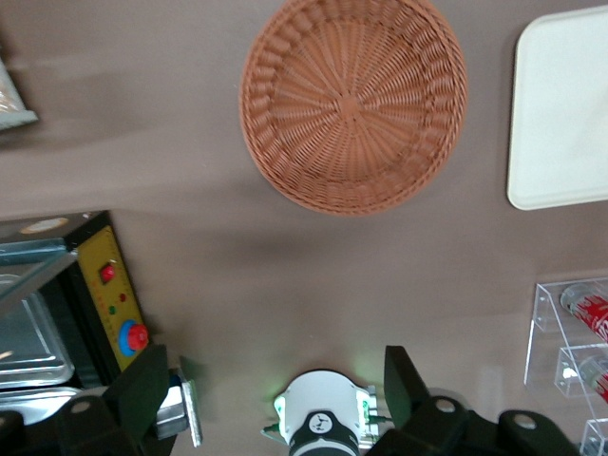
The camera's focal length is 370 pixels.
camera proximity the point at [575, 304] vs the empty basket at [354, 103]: empty basket at [354, 103]
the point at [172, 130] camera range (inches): 21.4
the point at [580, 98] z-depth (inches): 20.4
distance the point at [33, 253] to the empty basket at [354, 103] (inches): 18.8
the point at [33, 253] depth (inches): 19.1
